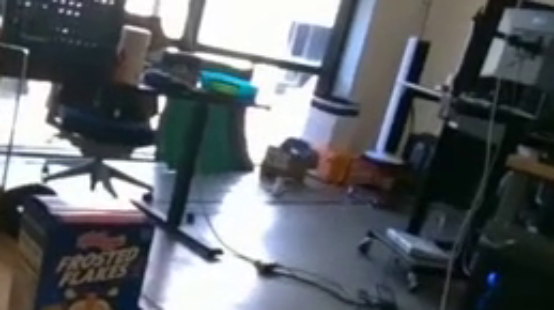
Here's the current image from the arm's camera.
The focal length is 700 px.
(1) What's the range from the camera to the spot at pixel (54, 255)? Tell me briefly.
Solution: Somewhere near 38 cm.
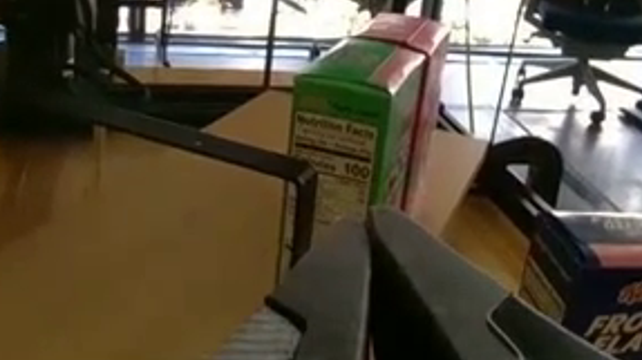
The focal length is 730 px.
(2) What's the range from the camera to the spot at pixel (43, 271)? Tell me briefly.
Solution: Somewhere near 36 cm.
